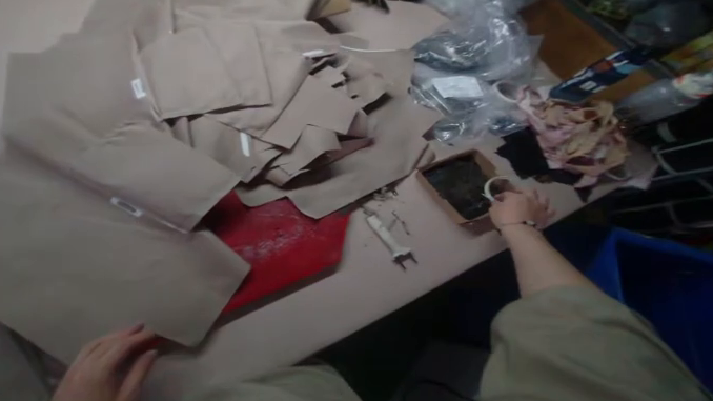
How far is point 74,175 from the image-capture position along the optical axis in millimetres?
463

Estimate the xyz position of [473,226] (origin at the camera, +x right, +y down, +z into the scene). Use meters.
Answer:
(0.221, 0.062, 0.697)

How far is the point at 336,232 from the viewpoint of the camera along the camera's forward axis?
1.977ft

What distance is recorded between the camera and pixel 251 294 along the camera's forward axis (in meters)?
0.532

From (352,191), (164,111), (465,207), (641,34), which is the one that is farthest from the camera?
(641,34)

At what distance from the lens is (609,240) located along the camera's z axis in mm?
1011

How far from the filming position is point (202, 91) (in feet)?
1.720

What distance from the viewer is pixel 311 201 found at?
0.595 meters

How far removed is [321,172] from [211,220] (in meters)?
0.220

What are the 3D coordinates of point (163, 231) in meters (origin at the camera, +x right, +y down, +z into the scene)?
(-0.300, 0.063, 0.502)

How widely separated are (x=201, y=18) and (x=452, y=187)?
0.673 m

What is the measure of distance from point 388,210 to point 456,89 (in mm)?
431

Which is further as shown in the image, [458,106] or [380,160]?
[458,106]

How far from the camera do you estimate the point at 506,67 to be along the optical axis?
30.72 inches

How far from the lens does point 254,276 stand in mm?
536

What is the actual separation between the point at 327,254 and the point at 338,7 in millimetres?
726

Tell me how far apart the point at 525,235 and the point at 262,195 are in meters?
0.417

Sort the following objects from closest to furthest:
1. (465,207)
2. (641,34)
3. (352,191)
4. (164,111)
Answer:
(164,111), (352,191), (465,207), (641,34)

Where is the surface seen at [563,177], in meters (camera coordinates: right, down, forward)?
(0.481, -0.077, 0.846)

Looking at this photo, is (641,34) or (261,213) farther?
(641,34)

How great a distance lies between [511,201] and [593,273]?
0.618 meters

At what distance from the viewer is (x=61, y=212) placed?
46.2cm

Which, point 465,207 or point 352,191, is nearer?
point 352,191
